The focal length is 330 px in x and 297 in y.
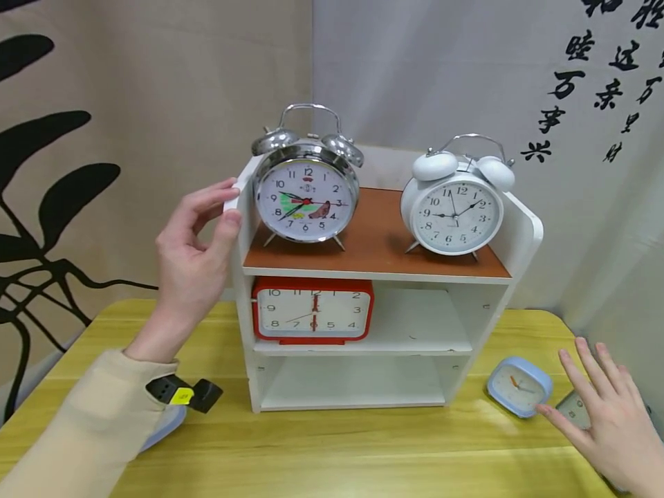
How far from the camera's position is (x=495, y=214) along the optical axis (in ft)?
1.142

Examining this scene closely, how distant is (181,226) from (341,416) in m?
0.409

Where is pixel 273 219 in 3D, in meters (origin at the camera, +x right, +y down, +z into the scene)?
(-0.060, -0.034, 0.356)

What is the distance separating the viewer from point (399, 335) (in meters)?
0.468

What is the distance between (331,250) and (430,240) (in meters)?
0.115

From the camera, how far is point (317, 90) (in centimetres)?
46.7

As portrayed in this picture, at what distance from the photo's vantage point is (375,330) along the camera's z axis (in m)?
0.476

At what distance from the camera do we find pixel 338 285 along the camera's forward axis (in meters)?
0.401

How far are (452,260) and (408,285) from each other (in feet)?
0.619

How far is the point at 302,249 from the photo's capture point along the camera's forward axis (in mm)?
378

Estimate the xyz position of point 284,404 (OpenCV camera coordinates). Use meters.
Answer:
(-0.072, 0.269, 0.534)

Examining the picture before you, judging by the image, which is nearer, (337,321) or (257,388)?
(337,321)

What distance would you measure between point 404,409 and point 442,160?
1.477 ft

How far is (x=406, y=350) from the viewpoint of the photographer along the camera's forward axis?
0.445 meters

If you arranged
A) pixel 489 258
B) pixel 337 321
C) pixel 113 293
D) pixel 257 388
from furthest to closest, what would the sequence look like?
pixel 113 293 → pixel 257 388 → pixel 337 321 → pixel 489 258

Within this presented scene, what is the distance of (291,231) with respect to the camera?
365 millimetres

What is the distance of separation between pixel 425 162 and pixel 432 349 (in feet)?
0.917

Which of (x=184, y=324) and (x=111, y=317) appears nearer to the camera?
(x=184, y=324)

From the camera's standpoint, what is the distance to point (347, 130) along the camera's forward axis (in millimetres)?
500

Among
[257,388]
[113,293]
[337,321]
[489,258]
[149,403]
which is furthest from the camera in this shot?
[113,293]

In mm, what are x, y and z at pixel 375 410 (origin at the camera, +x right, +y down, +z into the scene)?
(71, 292, 534)

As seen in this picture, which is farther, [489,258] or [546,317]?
[546,317]

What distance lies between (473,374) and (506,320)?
18.3cm
